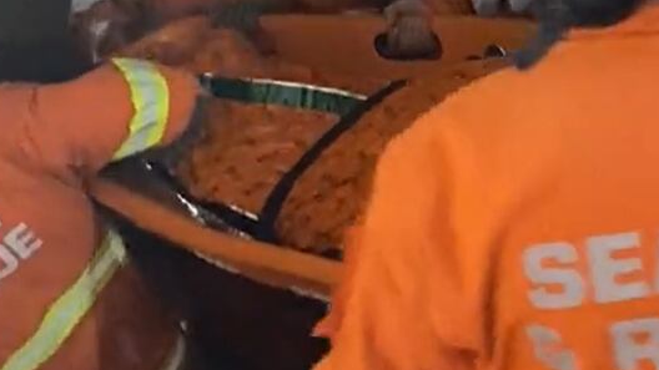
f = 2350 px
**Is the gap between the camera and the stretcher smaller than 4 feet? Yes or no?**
no

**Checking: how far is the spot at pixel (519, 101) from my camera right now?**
6.7 feet

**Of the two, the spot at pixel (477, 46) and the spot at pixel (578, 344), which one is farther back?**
the spot at pixel (477, 46)

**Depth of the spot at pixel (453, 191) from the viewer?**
6.8 feet

